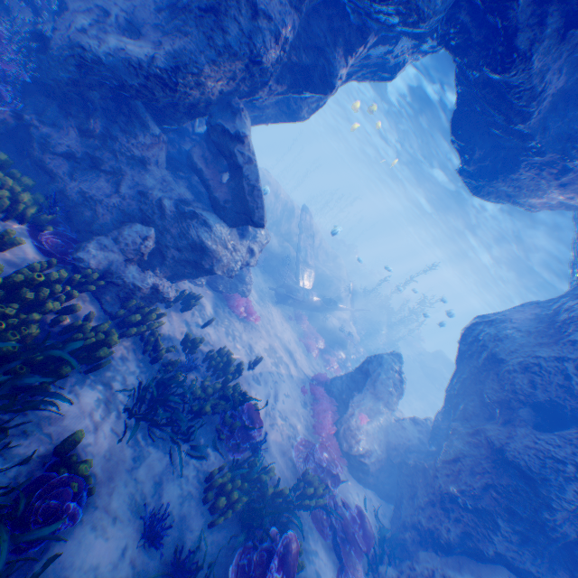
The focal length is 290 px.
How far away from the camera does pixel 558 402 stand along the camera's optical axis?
779 centimetres

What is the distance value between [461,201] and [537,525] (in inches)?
847

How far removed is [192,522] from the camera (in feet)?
18.3

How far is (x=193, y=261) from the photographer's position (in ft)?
26.7

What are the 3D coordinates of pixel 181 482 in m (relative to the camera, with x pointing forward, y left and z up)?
(5.91, 2.19, -3.96)

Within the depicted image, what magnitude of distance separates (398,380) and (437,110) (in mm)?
14346

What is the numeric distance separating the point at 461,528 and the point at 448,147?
18848 millimetres

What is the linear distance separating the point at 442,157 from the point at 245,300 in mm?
17172

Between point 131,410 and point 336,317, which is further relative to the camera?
point 336,317

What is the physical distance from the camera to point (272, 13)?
6.12 metres

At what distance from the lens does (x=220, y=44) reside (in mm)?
6012

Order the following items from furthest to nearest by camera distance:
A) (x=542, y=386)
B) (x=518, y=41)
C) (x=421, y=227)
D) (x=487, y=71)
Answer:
(x=421, y=227) > (x=542, y=386) > (x=487, y=71) > (x=518, y=41)

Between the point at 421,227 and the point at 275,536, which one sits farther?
the point at 421,227

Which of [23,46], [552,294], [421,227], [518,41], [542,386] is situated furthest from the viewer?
[421,227]

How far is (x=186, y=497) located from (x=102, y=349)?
339cm

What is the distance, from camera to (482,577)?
22.6 ft

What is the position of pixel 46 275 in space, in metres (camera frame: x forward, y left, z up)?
(5.07, 4.26, 0.25)

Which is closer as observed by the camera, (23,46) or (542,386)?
(23,46)

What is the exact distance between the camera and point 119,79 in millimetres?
6086

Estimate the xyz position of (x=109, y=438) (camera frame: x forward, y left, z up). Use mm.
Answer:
(5191, 3220, -2685)

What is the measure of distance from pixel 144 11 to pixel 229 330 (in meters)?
8.93

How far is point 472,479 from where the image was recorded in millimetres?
7883

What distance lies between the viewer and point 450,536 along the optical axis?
25.2ft
